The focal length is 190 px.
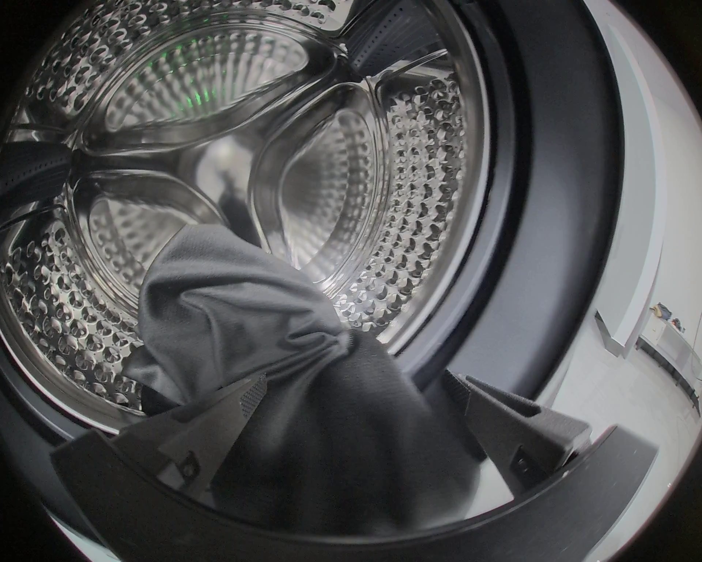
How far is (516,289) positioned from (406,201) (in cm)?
23.1

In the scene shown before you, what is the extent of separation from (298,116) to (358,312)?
28.5 cm

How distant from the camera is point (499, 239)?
0.081 meters

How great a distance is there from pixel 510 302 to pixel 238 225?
262 millimetres

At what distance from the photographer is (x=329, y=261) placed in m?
0.337

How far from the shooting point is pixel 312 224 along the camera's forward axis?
0.290 m

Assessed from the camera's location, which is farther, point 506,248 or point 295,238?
point 295,238

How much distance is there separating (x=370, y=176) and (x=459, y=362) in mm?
314

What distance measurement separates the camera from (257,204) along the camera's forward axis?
0.691 ft

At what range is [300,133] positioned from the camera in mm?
206

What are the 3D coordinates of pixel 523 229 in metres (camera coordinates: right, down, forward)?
(0.085, -0.025, 0.071)

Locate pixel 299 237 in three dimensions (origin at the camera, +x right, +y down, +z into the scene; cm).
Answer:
(-7.7, -6.5, 27.8)

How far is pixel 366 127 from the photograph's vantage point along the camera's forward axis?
0.258 meters

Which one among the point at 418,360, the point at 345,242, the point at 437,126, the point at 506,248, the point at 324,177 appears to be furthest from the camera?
the point at 345,242

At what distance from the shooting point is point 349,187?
30.6 centimetres

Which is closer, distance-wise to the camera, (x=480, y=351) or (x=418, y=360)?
(x=480, y=351)

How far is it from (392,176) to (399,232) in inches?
3.85

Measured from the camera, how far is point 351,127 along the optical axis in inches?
10.09

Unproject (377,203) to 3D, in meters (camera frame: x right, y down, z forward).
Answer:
(0.046, -0.132, 0.312)

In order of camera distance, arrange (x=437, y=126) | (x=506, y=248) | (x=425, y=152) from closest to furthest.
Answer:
(x=506, y=248) → (x=437, y=126) → (x=425, y=152)

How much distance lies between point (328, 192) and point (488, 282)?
0.270 metres

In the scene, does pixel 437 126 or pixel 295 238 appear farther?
pixel 295 238

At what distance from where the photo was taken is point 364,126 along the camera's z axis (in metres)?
0.256
